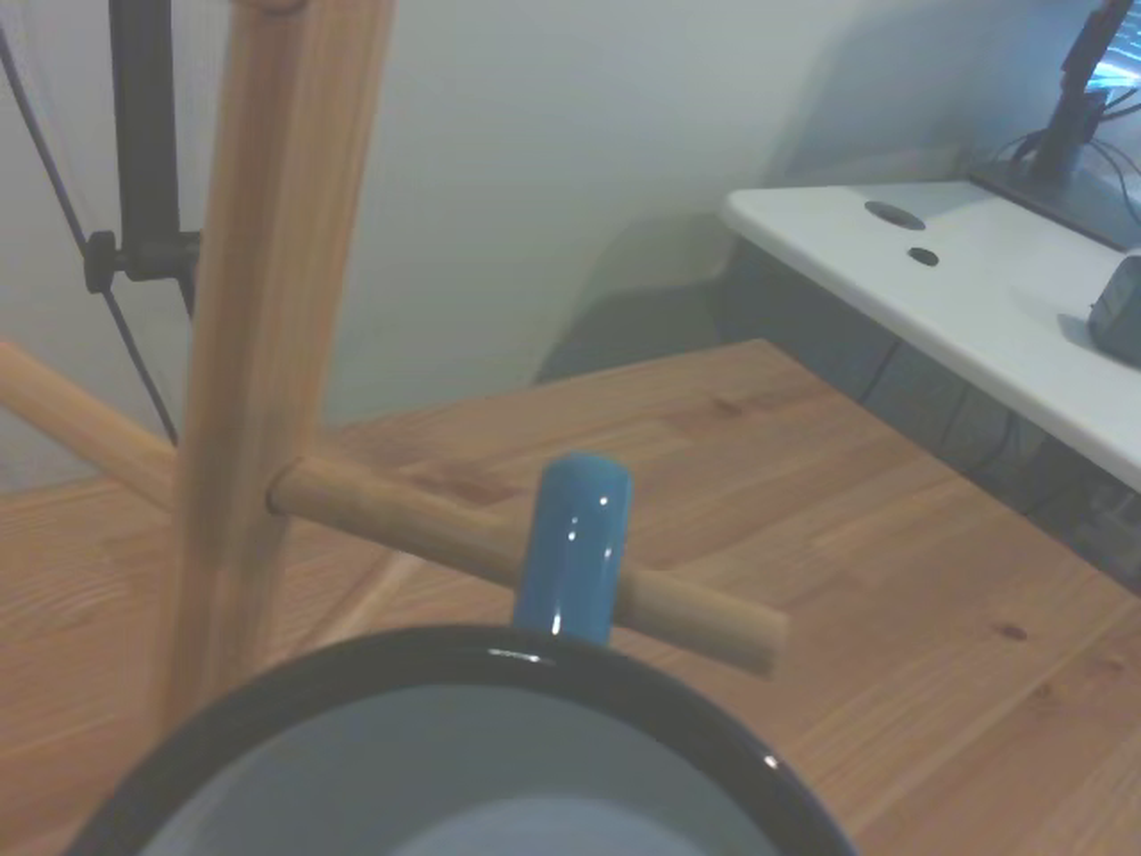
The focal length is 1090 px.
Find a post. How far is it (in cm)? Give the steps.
Position in the image: (303, 63)
Edges: (193, 354), (324, 371)
Apparent size = sqrt((324 - 193)^2 + (371 - 354)^2) = 132 px
Actual size: about 1.7 cm
Depth = focal length * actual size / apparent size = 1090 * 1.7 / 132 = 14.0 cm
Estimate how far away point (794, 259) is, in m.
0.983
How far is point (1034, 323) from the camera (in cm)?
99.0
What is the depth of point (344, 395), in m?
0.966
